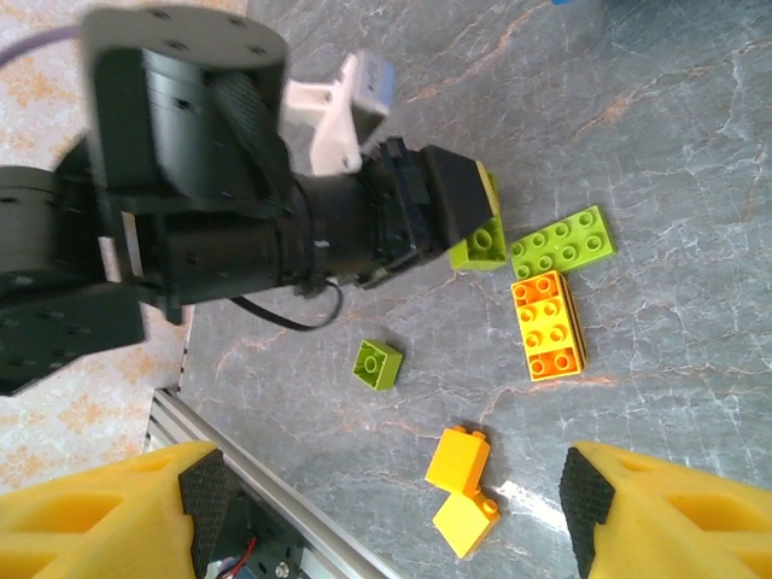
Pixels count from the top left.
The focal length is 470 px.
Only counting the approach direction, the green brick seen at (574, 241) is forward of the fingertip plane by 8.1 in.
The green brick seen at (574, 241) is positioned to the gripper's right.
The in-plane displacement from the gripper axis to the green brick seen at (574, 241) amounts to 4.5 in to the right and 1.2 in down.
